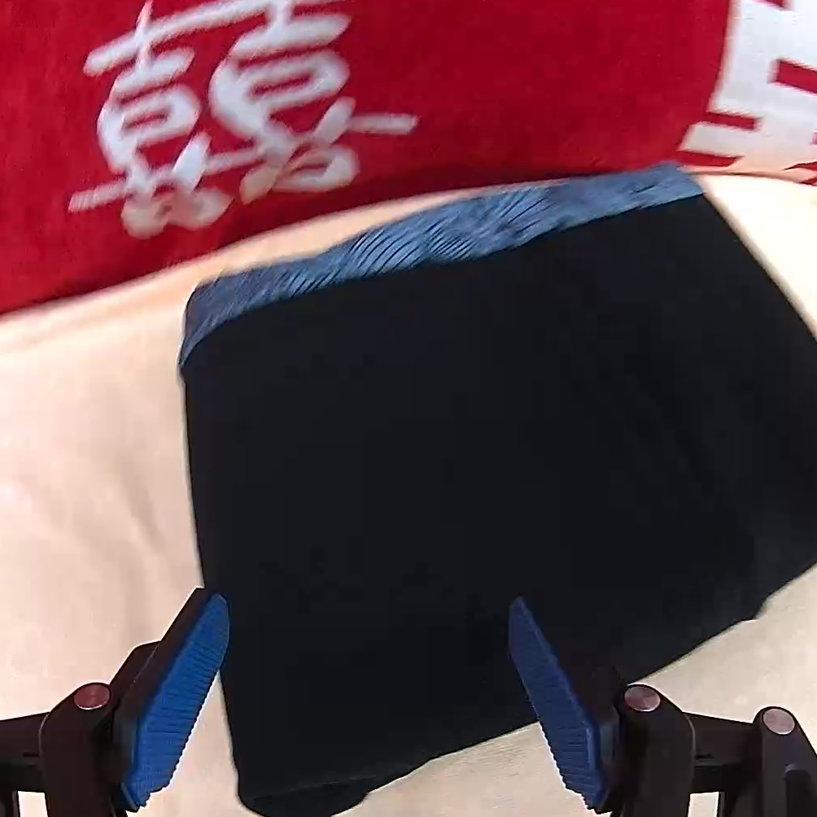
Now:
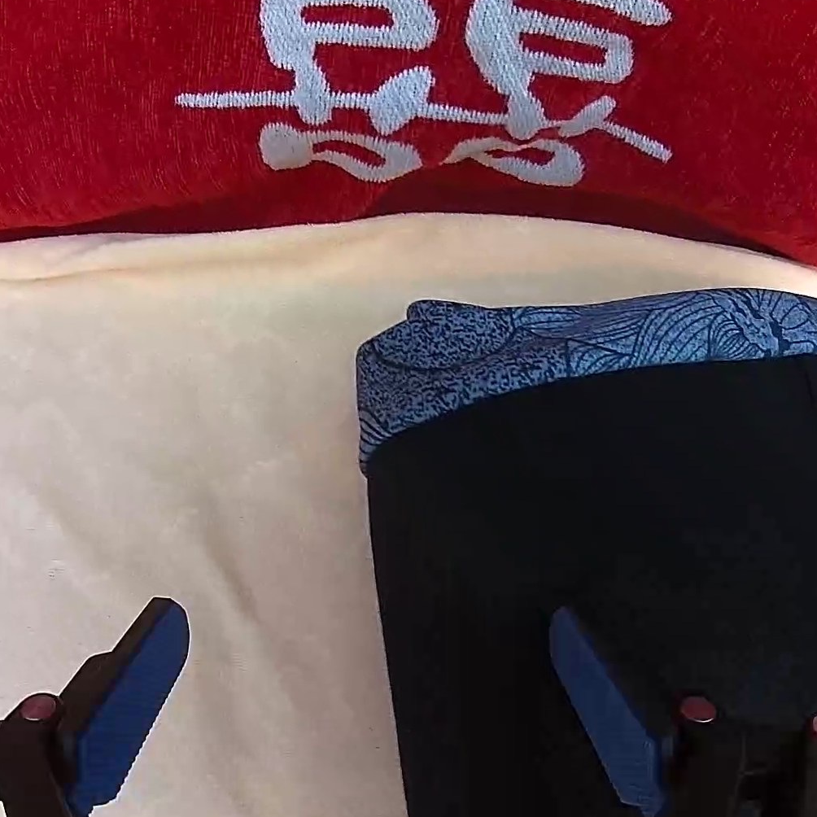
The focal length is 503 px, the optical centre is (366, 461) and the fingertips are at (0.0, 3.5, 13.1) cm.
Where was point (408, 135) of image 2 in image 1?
[206, 187]
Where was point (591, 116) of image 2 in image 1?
[336, 122]
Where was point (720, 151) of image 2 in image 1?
[463, 102]
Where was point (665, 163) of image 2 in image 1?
[419, 133]
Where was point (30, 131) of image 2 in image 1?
out of view
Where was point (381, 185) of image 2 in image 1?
[214, 227]
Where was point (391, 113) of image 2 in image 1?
[189, 176]
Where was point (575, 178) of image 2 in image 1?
[354, 173]
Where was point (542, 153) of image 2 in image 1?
[317, 165]
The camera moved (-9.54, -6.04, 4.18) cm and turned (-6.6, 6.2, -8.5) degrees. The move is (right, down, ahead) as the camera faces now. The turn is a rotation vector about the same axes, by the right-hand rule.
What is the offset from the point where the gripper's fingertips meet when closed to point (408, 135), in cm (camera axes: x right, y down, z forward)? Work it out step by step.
In image 1: (206, 187)
Lens distortion: too large to triangulate
Depth by eye: about 15.2 cm
Right of the camera: about 1.5 cm
Down from the camera: about -11.7 cm
Offset = (right, down, depth) - fingertips = (1.5, -11.7, 15.2) - (0.0, 3.5, 13.1) = (1.5, -15.2, 2.1) cm
Between the fingers? no
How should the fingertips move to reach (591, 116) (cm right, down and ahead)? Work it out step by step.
In image 1: (336, 122)
Lens distortion: too large to triangulate
Depth by eye: about 14.0 cm
Right of the camera: about 8.4 cm
Down from the camera: about -12.8 cm
Offset = (right, down, depth) - fingertips = (8.4, -12.8, 14.0) - (0.0, 3.5, 13.1) = (8.4, -16.3, 0.9) cm
Between the fingers? no
